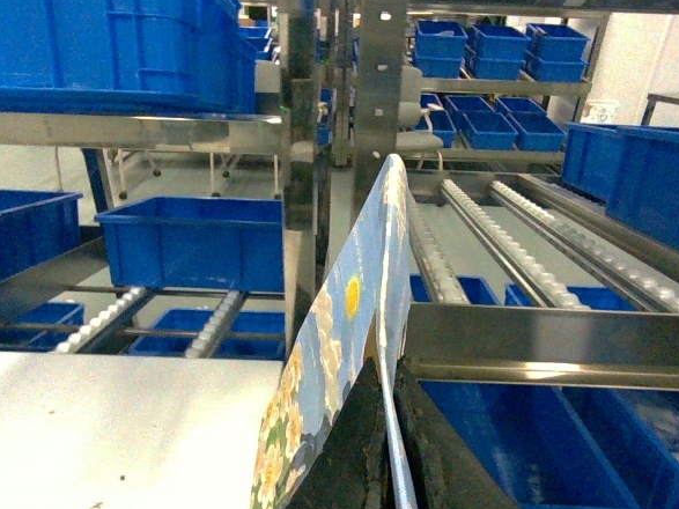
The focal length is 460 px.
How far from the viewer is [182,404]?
0.585 meters

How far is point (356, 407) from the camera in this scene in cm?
7.9

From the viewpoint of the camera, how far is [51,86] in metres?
0.497

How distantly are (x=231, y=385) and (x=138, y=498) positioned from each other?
0.177 m

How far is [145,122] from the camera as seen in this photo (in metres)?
0.498

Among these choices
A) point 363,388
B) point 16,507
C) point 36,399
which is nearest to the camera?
point 363,388

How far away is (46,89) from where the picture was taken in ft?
1.625

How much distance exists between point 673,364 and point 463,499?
636 mm

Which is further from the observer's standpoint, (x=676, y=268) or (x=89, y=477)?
(x=676, y=268)

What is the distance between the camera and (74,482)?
483 mm

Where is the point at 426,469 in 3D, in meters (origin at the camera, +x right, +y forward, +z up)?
(0.013, 0.068, -0.032)

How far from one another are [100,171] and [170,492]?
106.8cm

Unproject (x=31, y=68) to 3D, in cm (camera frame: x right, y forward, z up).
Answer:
(-32.2, 49.0, 19.5)

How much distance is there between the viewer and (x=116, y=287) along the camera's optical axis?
3.909 feet

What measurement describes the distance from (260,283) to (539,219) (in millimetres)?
639

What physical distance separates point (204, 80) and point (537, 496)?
97.1 centimetres

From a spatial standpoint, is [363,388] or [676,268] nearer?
[363,388]

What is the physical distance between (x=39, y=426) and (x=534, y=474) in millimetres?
924

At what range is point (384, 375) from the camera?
86 millimetres

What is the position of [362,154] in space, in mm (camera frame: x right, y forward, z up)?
(29, 577, 123)

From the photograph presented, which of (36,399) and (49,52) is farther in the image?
(36,399)

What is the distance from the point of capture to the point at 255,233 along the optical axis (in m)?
1.060

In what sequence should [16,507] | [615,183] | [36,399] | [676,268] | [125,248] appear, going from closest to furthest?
[16,507] → [36,399] → [676,268] → [615,183] → [125,248]
